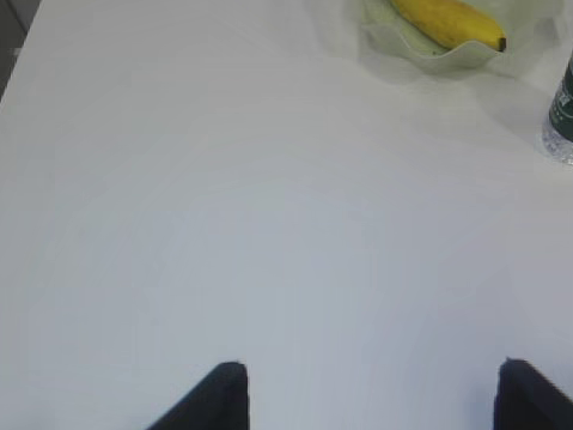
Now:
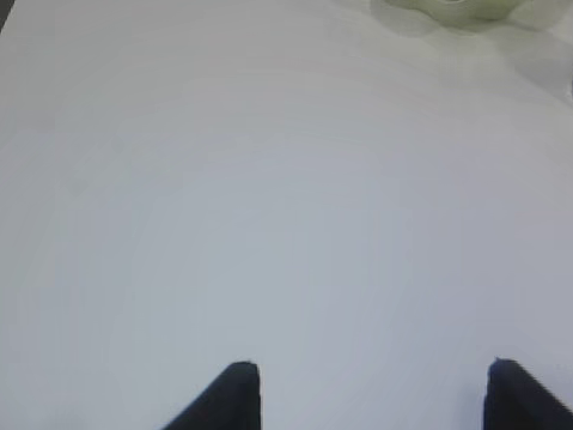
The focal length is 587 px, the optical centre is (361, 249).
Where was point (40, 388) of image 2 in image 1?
[56, 423]
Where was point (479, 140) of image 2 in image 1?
[457, 185]
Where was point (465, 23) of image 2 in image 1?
[446, 70]
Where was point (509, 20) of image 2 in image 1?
[486, 68]
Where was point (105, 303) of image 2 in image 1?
[115, 342]
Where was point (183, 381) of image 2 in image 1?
hidden
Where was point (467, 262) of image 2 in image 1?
[445, 302]
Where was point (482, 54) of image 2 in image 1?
[461, 101]
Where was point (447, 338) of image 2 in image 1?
[427, 373]
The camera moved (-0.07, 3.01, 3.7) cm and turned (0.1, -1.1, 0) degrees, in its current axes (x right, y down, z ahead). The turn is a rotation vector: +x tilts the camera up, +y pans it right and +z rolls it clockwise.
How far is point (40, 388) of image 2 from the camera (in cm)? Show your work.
In image 1: (56, 423)
Lens distortion: small
With the camera's turn undone = (56, 423) rotated by (-0.1, 1.1, 0) degrees = (70, 422)
Shift in y = 422 − 388 = 34 px
Pixels from centre = 422 − 249 = 173 px
Depth = (focal length × move down − pixels from centre × move ahead) ÷ shift = (587 × 3.01 − 173 × 3.7) ÷ 34 = (1766.87 − 640.1) ÷ 34 = 1126.77 ÷ 34 = 33.1 cm
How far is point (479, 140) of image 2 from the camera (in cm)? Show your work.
In image 1: (457, 185)
Lens distortion: small
With the camera's turn undone = (457, 185) rotated by (-0.1, 1.1, 0) degrees = (469, 186)
Shift in y = 186 − 140 = 46 px
Pixels from centre = 186 − 249 = -63 px
Depth = (focal length × move down − pixels from centre × move ahead) ÷ shift = (587 × 3.01 − (-63) × 3.7) ÷ 46 = (1766.87 − (-233.1)) ÷ 46 = 1999.97 ÷ 46 = 43.5 cm
